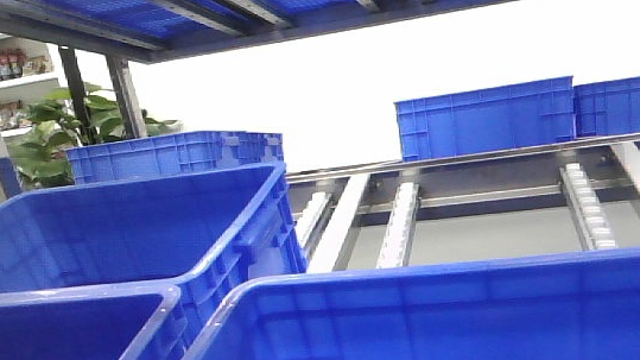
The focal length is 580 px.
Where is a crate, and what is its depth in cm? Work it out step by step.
Position in the image: (528, 113)
Edges: (400, 131), (571, 108)
Apparent size = √((571 − 400)² + (131 − 108)²) = 173 px
Physical size ≈ 41.4 cm
Distance = focal length × physical size ÷ apparent size = 580 × 41.4 ÷ 173 = 138.8 cm
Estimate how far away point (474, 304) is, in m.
0.473
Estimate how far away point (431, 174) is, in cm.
113.2
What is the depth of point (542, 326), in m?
0.475
